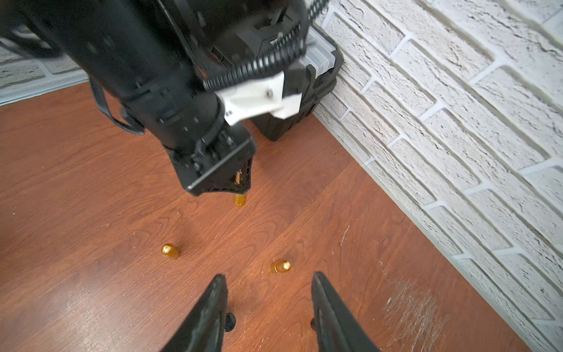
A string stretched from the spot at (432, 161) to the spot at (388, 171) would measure ten centimetres.
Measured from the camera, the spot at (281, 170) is forty-seven centimetres away.
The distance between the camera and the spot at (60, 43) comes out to nine centimetres.
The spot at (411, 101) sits forty-two centimetres from the camera.
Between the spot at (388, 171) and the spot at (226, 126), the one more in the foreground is the spot at (226, 126).
